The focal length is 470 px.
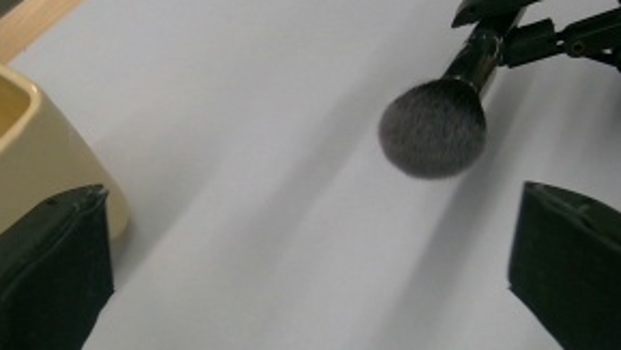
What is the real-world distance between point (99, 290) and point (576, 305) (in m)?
0.085

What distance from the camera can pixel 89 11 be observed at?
1.310 ft

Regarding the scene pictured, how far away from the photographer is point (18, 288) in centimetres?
6.0

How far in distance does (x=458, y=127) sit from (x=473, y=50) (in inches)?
2.42

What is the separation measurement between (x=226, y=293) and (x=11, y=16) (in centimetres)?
38.6

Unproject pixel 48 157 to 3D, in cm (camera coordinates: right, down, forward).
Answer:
(-11.9, -0.8, 20.0)

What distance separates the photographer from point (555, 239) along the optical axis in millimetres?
86

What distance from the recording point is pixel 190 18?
0.385 m

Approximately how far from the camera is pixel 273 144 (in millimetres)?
307

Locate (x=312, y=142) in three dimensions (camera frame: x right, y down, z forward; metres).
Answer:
(0.000, -0.021, 0.306)

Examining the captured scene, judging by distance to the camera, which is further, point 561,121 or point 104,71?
point 104,71

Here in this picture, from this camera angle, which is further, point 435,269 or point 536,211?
point 435,269

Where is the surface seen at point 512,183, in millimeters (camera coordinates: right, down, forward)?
(115, 5, 281)

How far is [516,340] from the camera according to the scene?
0.234 meters

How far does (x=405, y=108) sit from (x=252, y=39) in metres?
0.232

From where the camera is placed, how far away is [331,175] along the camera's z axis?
29.1 cm

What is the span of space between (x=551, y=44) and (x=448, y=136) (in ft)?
0.340

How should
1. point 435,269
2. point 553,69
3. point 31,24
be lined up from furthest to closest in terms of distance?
1. point 31,24
2. point 553,69
3. point 435,269

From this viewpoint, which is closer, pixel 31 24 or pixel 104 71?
pixel 104 71

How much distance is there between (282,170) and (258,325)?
0.320 feet

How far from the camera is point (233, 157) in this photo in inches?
11.94

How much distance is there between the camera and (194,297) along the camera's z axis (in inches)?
9.99

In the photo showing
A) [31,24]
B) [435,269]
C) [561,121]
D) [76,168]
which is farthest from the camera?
[31,24]
